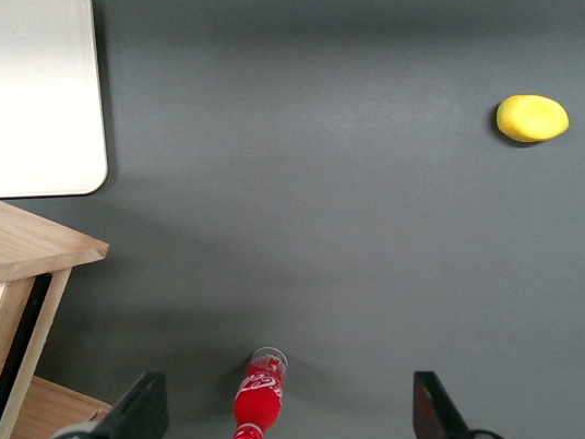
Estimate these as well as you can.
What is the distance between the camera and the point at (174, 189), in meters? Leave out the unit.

0.558

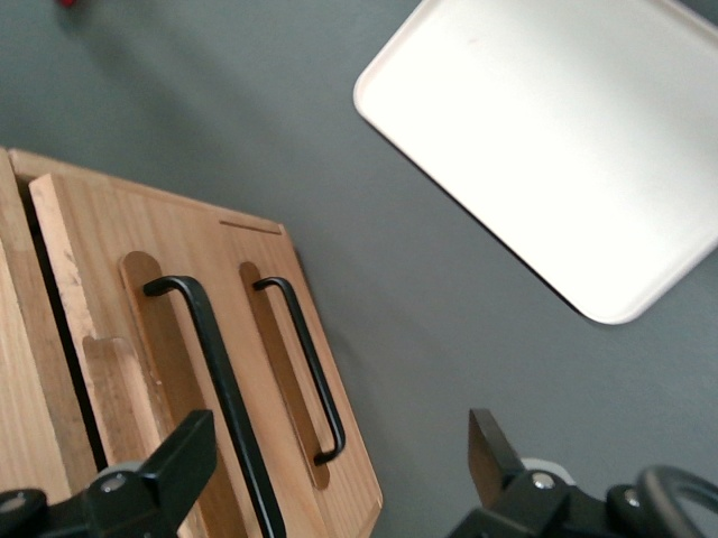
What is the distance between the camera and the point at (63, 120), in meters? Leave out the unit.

0.613

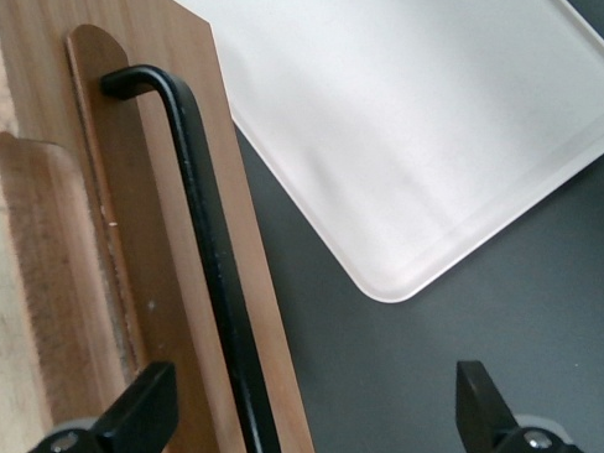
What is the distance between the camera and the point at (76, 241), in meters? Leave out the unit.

0.160

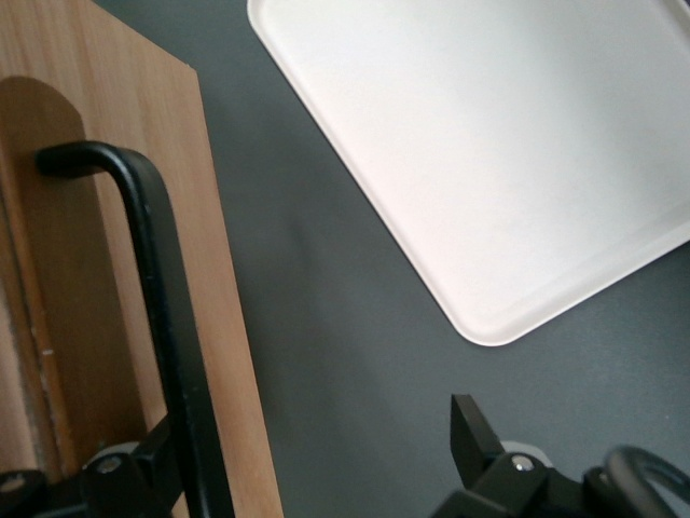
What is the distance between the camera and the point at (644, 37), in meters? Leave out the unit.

0.311

